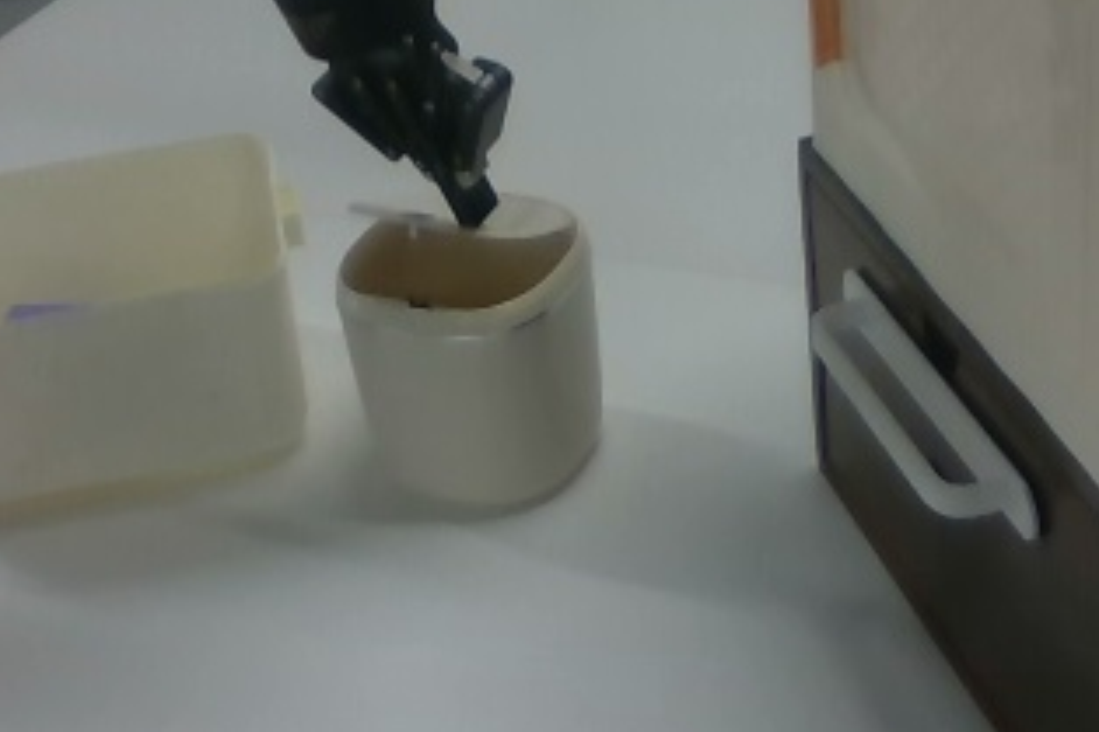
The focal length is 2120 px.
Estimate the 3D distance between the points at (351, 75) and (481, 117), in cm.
7.4
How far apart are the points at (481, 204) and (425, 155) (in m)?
0.039
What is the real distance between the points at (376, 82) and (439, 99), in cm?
3.7
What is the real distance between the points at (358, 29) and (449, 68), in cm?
5.0
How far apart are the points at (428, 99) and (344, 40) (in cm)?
5.8
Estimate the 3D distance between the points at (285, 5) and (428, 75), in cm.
7.6
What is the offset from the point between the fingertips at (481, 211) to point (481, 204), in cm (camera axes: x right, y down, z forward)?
0.0, -0.2, -1.9
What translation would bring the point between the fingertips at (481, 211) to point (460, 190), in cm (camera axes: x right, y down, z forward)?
-1.1, -0.9, -2.3
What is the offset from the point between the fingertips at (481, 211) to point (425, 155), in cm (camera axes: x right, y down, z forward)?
-2.8, -2.6, -3.0
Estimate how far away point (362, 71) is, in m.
1.051
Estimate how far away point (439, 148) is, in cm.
106.5
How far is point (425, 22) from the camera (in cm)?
101.4
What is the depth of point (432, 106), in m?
1.045
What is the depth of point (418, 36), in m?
1.013
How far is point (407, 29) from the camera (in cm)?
100.8
